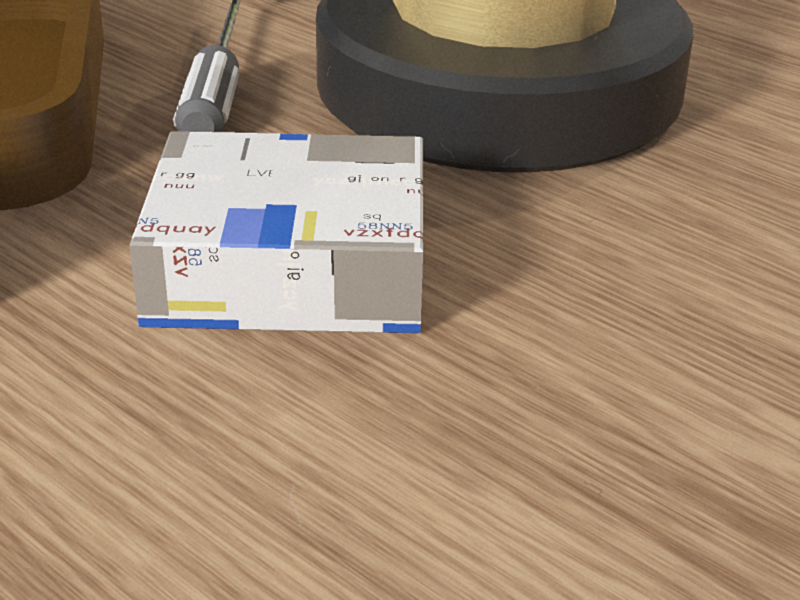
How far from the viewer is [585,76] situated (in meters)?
0.427

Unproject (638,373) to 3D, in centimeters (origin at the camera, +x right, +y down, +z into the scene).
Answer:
(6.4, 2.0, 34.8)

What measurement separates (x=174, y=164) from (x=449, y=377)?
0.108 metres

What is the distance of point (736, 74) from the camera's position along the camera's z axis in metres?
0.515

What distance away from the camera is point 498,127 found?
0.429 meters

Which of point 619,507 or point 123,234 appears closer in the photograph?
point 619,507

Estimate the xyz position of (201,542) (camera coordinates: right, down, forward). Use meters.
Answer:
(-0.045, 0.055, 0.292)

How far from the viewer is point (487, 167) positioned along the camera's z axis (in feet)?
1.438

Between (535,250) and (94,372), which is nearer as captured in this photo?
(94,372)

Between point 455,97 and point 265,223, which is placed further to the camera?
point 455,97

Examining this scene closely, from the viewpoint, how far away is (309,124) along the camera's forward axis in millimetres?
470

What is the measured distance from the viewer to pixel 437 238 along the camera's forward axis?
405 mm

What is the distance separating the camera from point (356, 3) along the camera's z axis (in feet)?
1.561

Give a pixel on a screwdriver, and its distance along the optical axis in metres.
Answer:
(210,84), 0.454 metres

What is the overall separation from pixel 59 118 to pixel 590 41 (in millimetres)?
182

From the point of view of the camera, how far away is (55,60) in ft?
1.662

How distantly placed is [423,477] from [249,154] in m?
0.127

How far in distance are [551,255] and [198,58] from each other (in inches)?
6.37
